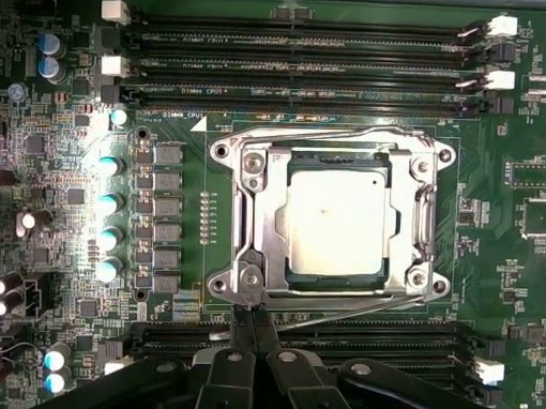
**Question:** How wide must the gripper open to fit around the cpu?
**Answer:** The real width of the cpu is roughly 4 cm.

